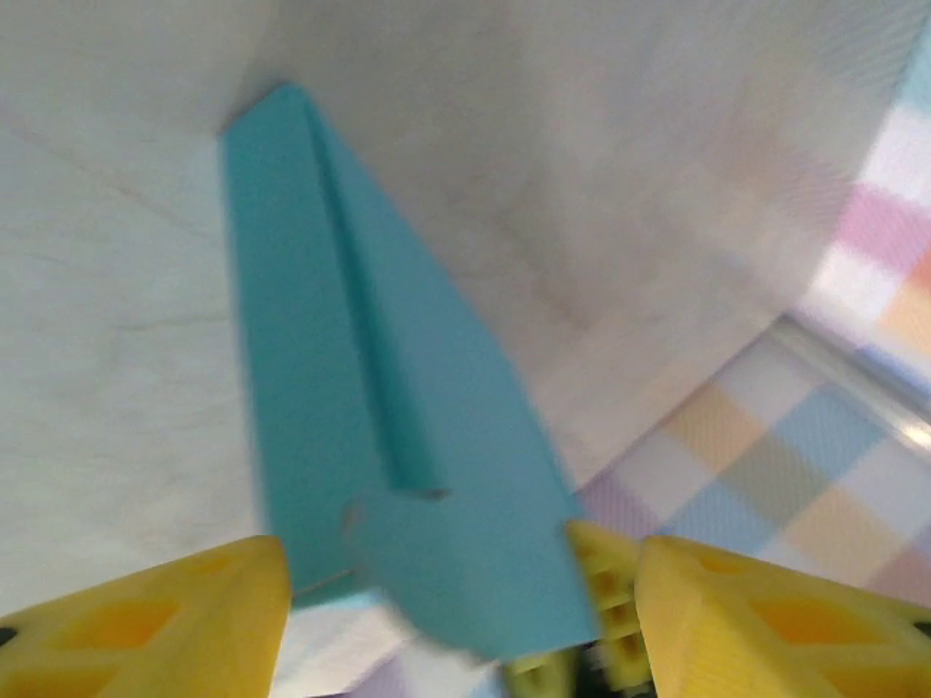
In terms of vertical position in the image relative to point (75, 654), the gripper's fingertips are further up.
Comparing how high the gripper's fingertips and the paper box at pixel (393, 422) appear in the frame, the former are lower.
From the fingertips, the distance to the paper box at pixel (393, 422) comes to 3.6 cm.
